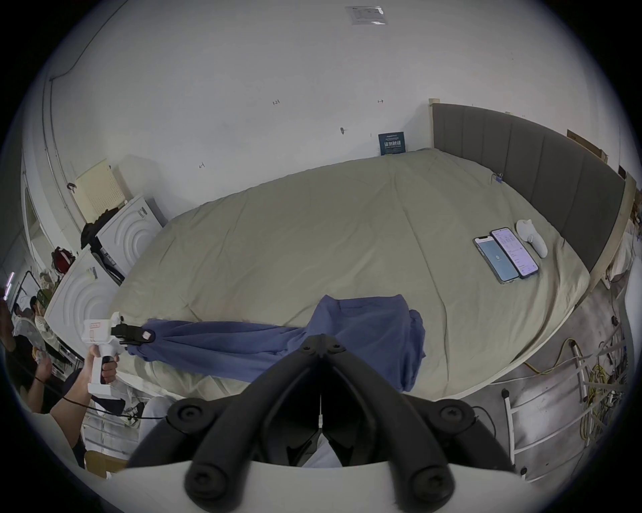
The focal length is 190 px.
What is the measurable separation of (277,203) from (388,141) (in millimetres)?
842

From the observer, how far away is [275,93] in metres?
0.81

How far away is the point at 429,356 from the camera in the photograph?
247mm

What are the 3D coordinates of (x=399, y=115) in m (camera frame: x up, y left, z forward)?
(0.885, -0.490, 0.902)

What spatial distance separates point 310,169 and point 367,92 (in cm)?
60.7

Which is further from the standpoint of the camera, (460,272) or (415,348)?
(460,272)

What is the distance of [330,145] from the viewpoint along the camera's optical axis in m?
1.05

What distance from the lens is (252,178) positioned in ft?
3.84

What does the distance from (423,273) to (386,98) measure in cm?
111.2

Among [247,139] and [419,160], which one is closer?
[419,160]

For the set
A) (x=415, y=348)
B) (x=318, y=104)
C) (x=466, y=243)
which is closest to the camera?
(x=415, y=348)

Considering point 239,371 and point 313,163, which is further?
point 313,163

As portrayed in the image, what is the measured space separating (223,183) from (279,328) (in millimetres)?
1222

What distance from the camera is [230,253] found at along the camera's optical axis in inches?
22.76

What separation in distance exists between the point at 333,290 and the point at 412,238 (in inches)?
9.35

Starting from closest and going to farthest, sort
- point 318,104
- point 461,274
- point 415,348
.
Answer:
point 415,348 < point 461,274 < point 318,104

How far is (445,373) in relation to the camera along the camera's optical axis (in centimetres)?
21.7

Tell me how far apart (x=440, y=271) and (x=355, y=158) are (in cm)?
101.0

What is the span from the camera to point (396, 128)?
964 mm

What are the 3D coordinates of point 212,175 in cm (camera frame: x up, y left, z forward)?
(57.6, 76.9, 112.3)

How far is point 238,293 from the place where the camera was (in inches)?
17.29

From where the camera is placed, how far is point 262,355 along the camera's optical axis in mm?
298

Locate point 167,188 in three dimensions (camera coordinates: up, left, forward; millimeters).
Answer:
(554, 1240, 1135)
